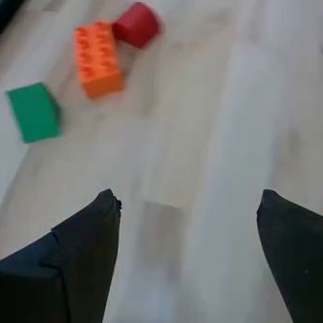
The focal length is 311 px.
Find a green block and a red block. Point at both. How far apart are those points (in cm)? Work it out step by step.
Green block: at (33, 112), depth ≈ 23.0 cm
Red block: at (136, 23), depth ≈ 25.9 cm
Difference across the image ≈ 10.8 cm
Depth difference = 25.9 - 23.0 = 2.9 cm
Straight-line distance = √(difference across the image² + depth difference²) = √(10.8² + 2.9²) = 11.2 cm
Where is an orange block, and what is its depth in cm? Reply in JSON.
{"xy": [98, 58], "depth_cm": 24.2}
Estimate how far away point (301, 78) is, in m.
0.230
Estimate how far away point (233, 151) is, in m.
0.210
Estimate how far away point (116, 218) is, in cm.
9.5
